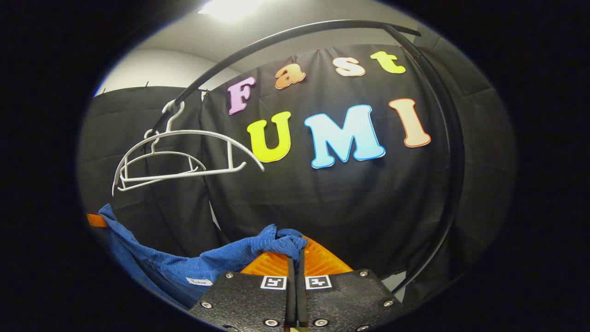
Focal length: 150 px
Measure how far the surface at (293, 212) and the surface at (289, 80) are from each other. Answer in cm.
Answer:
Approximately 89.2 centimeters.
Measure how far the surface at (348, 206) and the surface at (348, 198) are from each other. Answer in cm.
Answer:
Approximately 4.5 centimeters.
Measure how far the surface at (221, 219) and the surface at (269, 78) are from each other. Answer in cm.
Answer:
Approximately 123.2 centimeters.
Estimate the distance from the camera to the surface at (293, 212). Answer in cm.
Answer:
75.9 centimeters or so.
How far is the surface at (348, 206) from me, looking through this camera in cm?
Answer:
Looks like 65.7 centimeters.
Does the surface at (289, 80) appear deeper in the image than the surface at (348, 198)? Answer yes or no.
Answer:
Yes
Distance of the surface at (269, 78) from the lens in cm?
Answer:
Looks like 80.8 centimeters.
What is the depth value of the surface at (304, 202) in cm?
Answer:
The camera is 73.5 centimeters from the surface at (304, 202).
